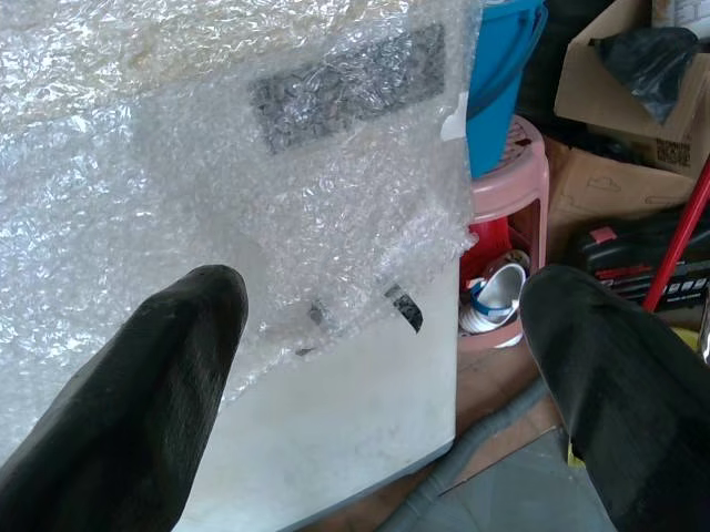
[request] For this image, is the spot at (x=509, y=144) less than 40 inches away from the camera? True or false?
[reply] True
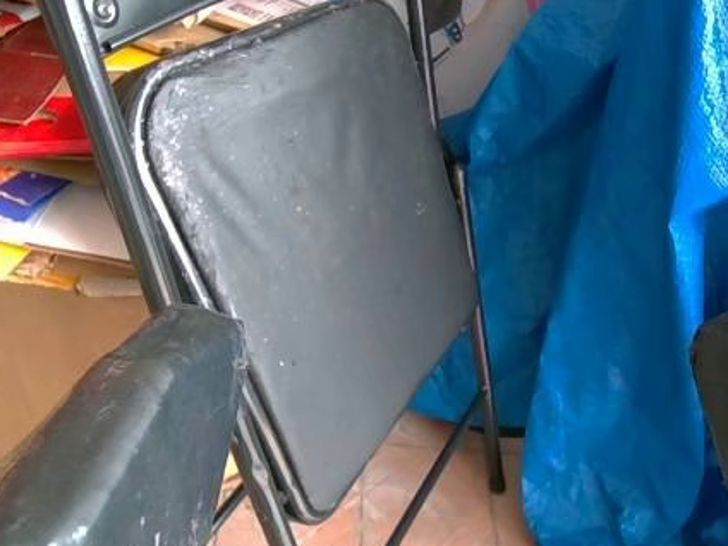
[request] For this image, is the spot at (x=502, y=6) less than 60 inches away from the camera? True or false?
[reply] True
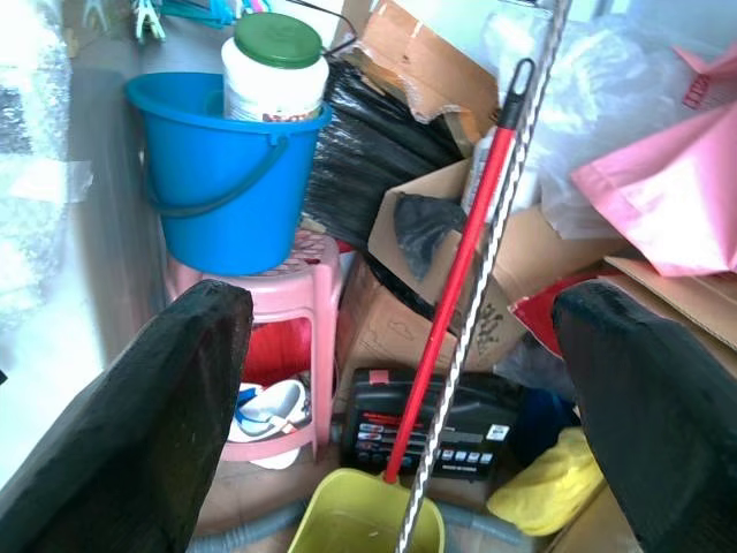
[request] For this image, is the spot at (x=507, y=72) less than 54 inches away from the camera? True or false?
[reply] True
